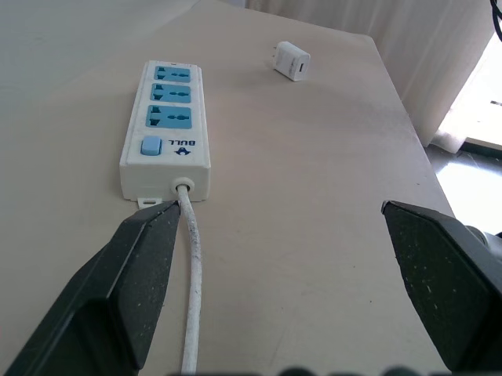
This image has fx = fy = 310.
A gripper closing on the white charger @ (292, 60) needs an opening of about five centimetres.
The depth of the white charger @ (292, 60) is thirty-eight centimetres.
